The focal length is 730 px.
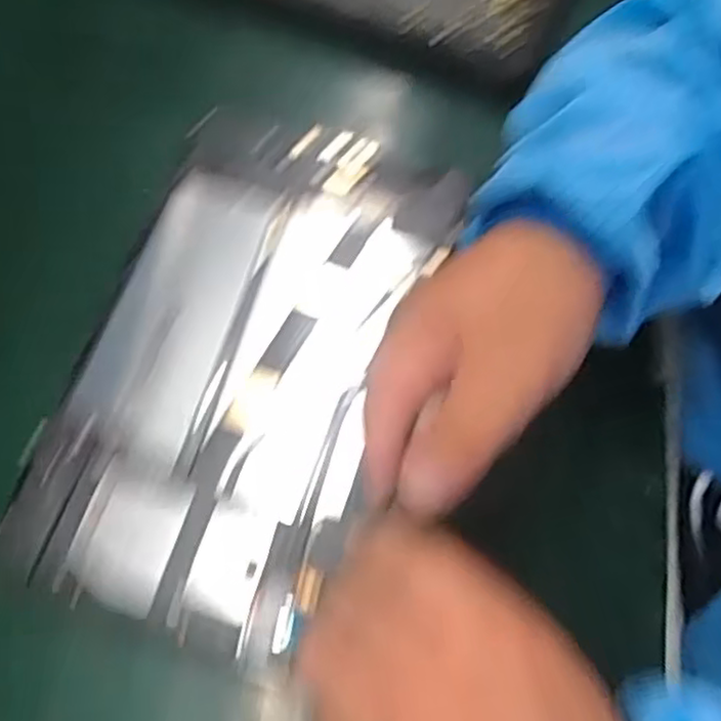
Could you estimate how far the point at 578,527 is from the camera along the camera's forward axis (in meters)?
0.365

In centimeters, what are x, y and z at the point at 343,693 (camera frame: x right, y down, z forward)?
(-0.5, 8.7, 19.6)

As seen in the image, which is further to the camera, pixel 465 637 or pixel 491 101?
pixel 491 101

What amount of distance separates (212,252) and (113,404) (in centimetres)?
9.0

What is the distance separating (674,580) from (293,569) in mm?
172

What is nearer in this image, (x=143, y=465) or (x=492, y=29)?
(x=143, y=465)

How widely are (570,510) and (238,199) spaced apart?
0.228 m

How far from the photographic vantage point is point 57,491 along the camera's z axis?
313 mm

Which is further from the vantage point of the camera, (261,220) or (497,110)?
(497,110)

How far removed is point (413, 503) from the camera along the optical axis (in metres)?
0.232

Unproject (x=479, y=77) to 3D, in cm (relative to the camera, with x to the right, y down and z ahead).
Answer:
(6.9, -16.5, 41.9)

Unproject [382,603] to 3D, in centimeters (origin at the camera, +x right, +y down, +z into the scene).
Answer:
(0.6, 6.7, 20.6)

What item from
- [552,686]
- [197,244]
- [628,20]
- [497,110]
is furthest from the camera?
[497,110]

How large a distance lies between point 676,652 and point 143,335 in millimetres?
274

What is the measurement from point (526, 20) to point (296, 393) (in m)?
0.262

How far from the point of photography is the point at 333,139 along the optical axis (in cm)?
37.5

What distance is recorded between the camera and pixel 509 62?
0.417 metres

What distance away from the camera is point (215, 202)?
0.364 meters

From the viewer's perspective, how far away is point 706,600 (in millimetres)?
323

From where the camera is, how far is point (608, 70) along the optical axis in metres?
0.290

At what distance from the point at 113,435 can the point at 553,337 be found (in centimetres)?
19.6

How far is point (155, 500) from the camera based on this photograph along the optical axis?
31.4 centimetres

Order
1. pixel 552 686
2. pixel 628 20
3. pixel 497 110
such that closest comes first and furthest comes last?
pixel 552 686 → pixel 628 20 → pixel 497 110
